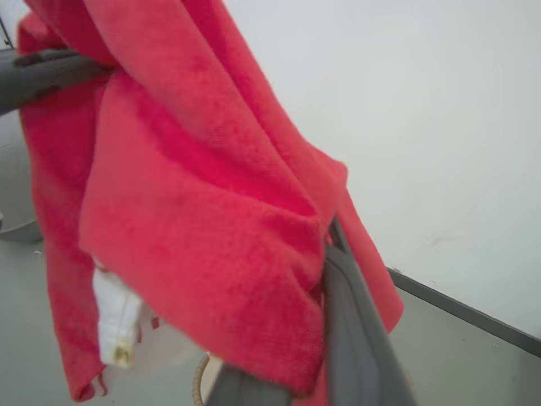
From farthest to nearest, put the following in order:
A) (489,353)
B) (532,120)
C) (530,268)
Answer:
(489,353)
(530,268)
(532,120)

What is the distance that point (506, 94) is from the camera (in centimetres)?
35.9

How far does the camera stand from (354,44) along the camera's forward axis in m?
0.488

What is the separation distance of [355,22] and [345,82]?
0.103 metres

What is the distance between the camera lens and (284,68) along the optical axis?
62.5 cm

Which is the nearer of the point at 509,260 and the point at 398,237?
the point at 509,260

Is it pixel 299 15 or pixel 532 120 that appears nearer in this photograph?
pixel 532 120

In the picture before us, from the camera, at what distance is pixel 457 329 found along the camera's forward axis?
0.581 metres

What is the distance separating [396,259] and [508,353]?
11.50 inches

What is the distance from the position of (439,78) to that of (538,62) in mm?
127

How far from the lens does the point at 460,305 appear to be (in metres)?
0.571

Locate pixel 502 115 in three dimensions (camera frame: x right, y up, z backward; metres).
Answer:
(0.345, 0.131, -0.373)

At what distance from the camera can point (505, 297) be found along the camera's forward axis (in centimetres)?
49.1

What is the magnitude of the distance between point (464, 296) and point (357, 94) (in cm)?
48.5

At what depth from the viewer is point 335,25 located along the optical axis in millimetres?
497

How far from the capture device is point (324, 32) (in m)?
0.518

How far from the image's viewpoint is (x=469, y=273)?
52.4 cm

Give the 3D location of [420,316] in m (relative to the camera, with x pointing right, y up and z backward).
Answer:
(0.355, -0.270, -0.624)

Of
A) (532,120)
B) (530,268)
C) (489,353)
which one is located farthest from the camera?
(489,353)

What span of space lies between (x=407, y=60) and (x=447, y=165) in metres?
0.195

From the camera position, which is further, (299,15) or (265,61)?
(265,61)

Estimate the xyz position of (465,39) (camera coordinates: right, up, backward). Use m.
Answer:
(0.282, 0.238, -0.367)

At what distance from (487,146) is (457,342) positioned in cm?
42.9
